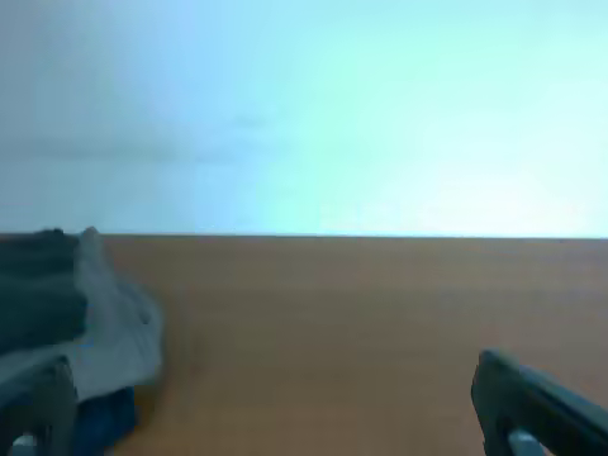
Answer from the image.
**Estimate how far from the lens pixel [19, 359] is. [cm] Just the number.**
25.7

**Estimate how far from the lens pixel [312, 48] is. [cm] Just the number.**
52.6

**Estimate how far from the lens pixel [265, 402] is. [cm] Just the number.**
33.7

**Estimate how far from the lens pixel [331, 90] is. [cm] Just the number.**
54.9

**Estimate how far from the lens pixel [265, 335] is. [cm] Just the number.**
41.4

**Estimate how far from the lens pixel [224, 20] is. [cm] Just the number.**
50.5

